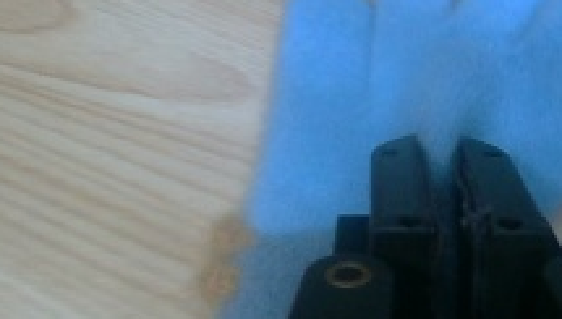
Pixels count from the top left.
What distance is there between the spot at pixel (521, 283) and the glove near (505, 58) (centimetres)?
5.2
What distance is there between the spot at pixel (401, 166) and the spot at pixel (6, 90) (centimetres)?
9.9
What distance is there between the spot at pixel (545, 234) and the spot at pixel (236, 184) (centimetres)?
6.8
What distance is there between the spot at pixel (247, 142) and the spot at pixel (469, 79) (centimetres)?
5.0
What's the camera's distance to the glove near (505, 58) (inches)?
4.2
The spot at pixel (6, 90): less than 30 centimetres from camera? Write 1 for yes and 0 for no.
1
